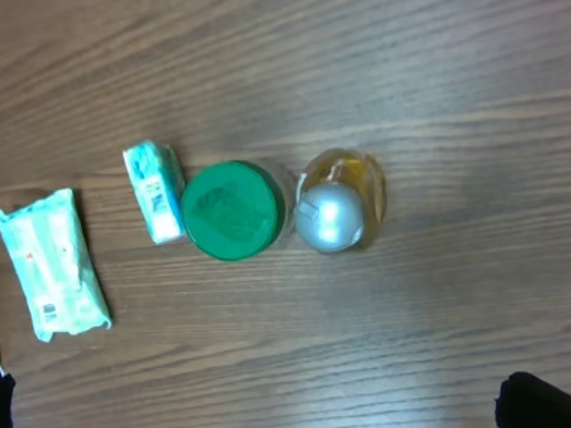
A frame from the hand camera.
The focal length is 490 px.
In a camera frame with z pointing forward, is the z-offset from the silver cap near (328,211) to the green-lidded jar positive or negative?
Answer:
Positive.
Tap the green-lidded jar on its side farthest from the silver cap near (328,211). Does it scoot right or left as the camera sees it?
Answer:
Right.
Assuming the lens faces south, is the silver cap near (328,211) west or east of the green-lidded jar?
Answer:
West.
